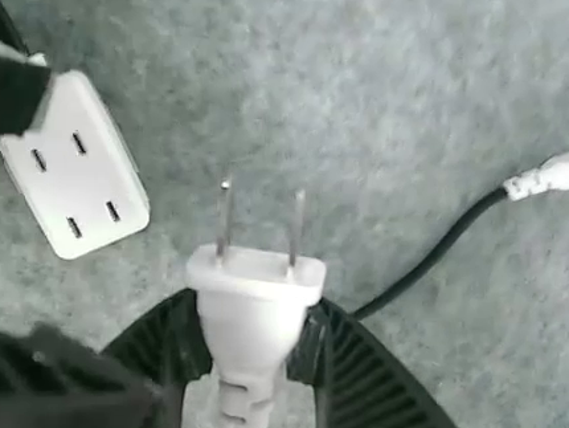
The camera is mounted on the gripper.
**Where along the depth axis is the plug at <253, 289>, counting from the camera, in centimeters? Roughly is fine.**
roughly 11 cm

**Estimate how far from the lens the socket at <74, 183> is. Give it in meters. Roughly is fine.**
roughly 0.18 m

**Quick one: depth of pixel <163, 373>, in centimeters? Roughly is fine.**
roughly 10 cm

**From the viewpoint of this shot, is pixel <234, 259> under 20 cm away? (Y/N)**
Y

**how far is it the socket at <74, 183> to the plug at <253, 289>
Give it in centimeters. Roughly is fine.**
roughly 9 cm

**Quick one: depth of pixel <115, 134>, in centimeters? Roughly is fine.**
roughly 18 cm

